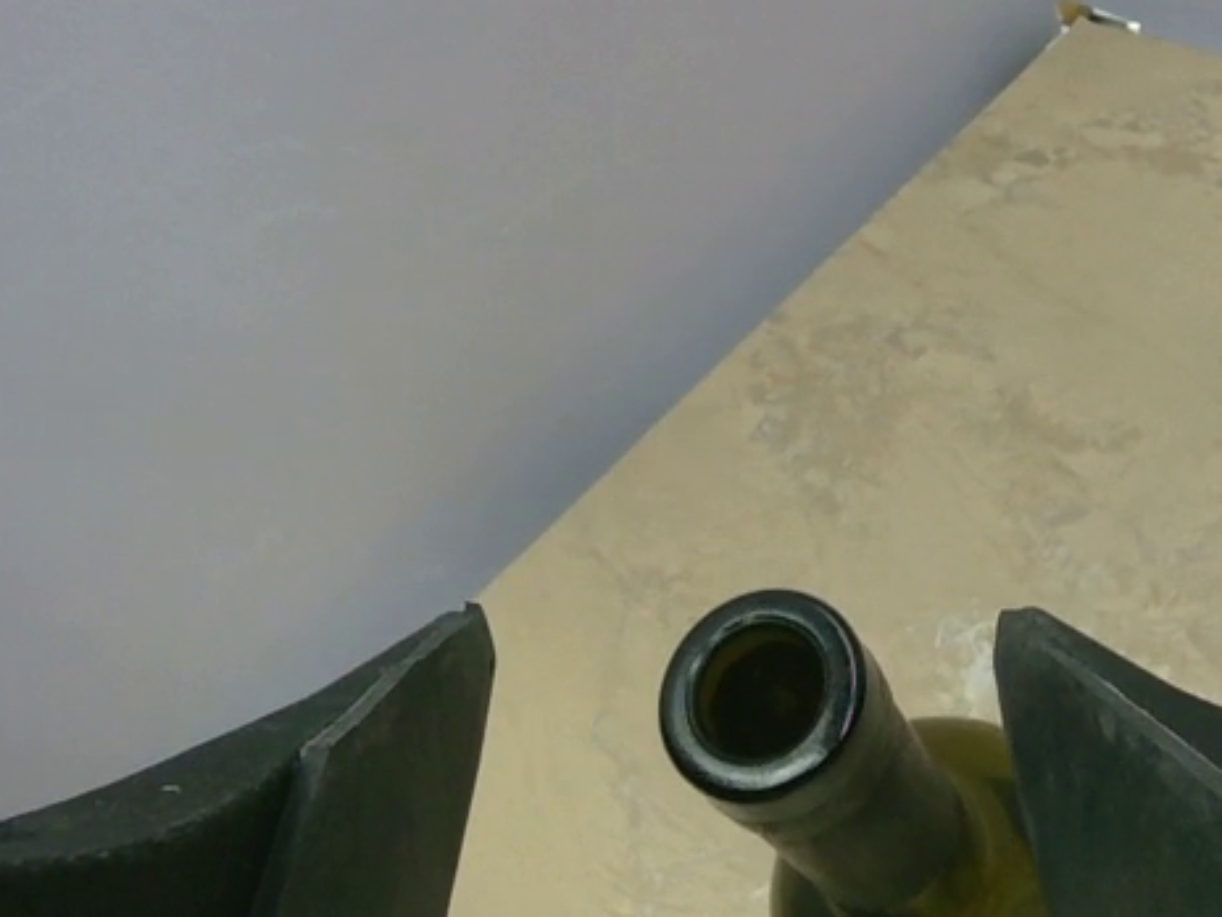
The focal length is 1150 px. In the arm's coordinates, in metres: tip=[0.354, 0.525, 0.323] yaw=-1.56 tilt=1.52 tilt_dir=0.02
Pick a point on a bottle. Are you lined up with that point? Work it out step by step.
Bottle: at (875, 794)
Going straight down, the gripper lands at: (774, 671)
Offset right in the picture ≈ 0.009 m
Offset up in the picture ≈ -0.012 m
Picture right, in the arm's axes = (cos(yaw), sin(yaw)) = (cos(-1.56), sin(-1.56)) = (0.011, -1.000)
Picture up, in the arm's axes = (-sin(yaw), cos(yaw)) = (1.000, 0.011)
Move = offset right * picture right + offset up * picture up = 0.009 * (0.011, -1.000) + (-0.012) * (1.000, 0.011) = (-0.012, -0.009) m
Goal = tip + move = (0.354, 0.525) + (-0.012, -0.009) = (0.342, 0.516) m
Length of the move = sqrt((-0.012)^2 + (-0.009)^2) = 0.015 m
Lined up (within 0.02 m)? 0.015 < 0.02, so yes
